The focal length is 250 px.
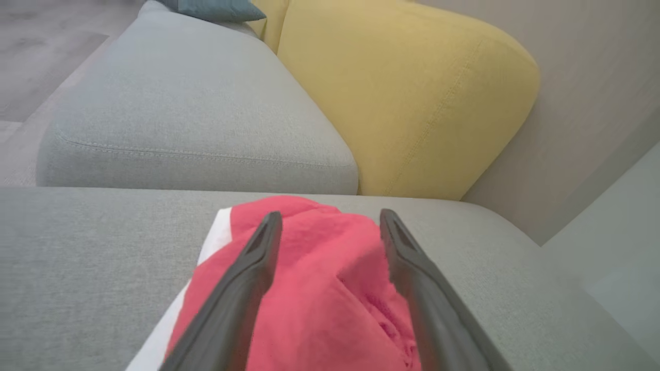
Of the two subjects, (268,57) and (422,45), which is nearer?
(422,45)

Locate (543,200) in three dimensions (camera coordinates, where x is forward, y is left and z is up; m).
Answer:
(0.572, -0.499, -0.008)

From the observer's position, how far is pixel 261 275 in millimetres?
75

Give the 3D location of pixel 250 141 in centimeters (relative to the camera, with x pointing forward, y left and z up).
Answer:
(45.4, 14.3, 10.0)

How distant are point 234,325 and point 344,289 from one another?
73mm

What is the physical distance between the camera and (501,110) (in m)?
0.51

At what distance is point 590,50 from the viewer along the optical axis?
50.0 cm

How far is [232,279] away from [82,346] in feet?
0.50

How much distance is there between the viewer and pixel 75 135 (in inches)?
13.13

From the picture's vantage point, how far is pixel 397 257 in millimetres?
80

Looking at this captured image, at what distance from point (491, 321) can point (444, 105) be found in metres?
0.38

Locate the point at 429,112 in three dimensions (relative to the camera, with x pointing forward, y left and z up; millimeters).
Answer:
(489, -195, 165)

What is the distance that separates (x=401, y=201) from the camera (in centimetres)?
46.0

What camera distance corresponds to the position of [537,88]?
52.8 cm

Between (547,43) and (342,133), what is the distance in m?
0.54

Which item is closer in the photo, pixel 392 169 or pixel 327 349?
pixel 327 349

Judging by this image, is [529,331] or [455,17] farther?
[455,17]

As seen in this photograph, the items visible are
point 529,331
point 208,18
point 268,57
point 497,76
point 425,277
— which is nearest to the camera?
point 425,277

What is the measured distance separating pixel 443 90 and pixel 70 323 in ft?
1.86

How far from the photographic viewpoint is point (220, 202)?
287 mm

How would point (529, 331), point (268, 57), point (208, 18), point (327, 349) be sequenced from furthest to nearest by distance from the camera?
point (208, 18) → point (268, 57) → point (529, 331) → point (327, 349)

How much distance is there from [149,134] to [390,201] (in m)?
0.40

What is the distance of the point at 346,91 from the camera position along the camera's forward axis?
708mm
